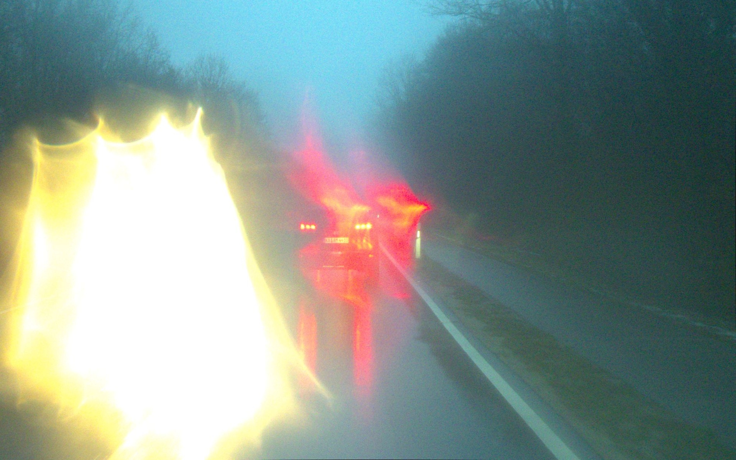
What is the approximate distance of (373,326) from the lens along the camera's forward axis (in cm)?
2545

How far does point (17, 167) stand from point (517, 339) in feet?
90.1

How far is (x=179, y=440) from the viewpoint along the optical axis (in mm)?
8518

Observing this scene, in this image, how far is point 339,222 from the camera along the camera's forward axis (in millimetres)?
25383

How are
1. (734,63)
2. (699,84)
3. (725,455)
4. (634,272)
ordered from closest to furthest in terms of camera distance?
(725,455) → (734,63) → (699,84) → (634,272)

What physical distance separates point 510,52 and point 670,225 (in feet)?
45.7

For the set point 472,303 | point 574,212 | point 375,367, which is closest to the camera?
point 472,303

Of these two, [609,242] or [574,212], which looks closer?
[609,242]

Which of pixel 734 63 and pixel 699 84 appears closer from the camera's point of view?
pixel 734 63

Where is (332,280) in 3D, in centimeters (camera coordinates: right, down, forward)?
(-63, 105, 2550)

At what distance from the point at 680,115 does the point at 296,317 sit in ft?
47.7

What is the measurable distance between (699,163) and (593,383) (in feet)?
78.7

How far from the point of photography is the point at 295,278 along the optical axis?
25.5 m

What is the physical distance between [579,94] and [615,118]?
17.4ft

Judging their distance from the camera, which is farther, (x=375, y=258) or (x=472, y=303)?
(x=375, y=258)

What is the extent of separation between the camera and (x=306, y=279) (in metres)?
25.4

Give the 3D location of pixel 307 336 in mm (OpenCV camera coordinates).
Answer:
(-1133, 2144, 25474)

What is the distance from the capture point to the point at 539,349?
14.3 meters

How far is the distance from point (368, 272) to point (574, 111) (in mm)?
24629

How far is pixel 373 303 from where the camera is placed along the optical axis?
1000 inches

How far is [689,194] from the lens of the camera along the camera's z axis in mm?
35390

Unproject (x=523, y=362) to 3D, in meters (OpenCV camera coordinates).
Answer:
(1.62, 1.39, 13.43)

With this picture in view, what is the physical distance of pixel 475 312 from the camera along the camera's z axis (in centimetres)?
1958
